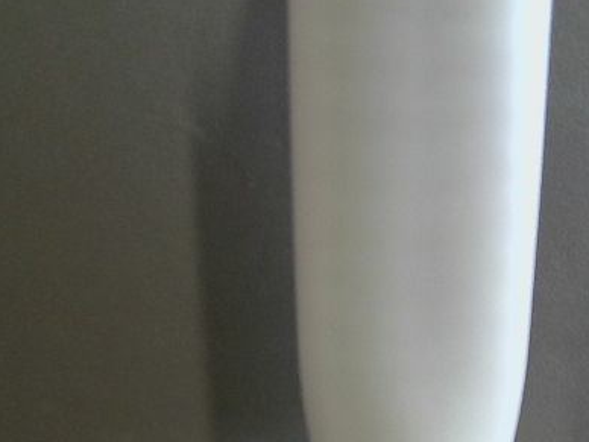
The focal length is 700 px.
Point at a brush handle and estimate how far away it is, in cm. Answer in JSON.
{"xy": [419, 55], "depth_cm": 11.0}
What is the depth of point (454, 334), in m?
0.111
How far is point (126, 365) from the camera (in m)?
0.185
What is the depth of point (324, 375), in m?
0.114
